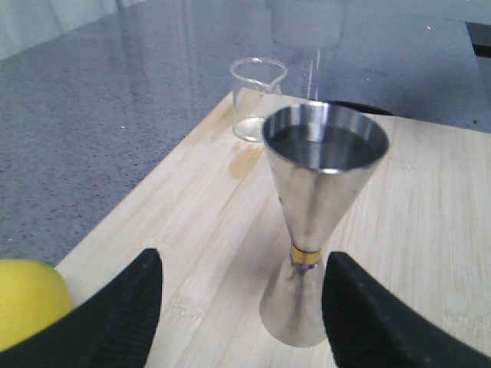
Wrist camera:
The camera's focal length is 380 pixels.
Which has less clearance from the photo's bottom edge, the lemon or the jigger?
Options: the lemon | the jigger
the lemon
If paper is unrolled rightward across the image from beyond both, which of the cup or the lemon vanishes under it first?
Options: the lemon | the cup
the lemon
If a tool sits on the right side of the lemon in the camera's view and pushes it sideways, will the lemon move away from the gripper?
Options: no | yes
yes
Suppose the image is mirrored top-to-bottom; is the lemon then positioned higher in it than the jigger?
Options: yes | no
yes
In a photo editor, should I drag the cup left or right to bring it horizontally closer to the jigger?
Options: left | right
right
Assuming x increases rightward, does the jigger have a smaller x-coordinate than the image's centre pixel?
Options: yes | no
no
